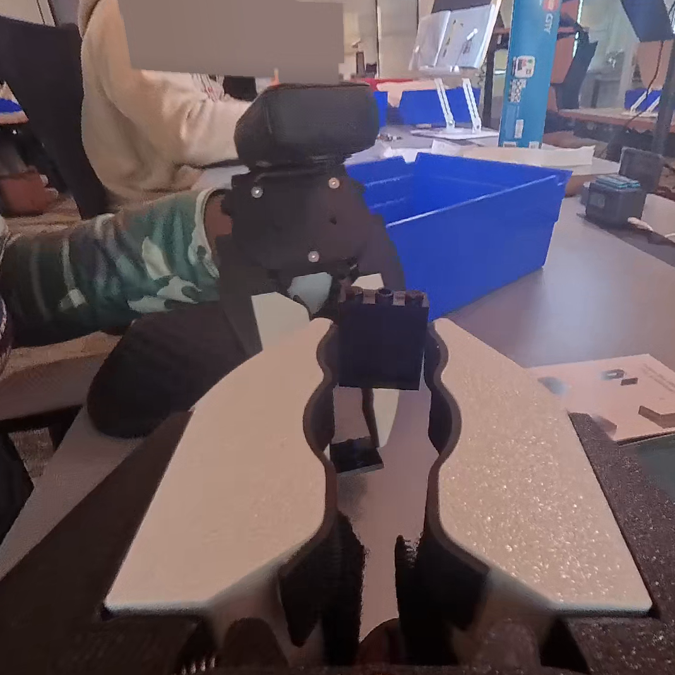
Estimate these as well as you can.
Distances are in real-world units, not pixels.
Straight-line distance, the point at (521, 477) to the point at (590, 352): 0.349 metres.
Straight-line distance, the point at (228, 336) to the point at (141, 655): 0.363 metres.
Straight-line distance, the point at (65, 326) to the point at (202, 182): 0.555 metres.
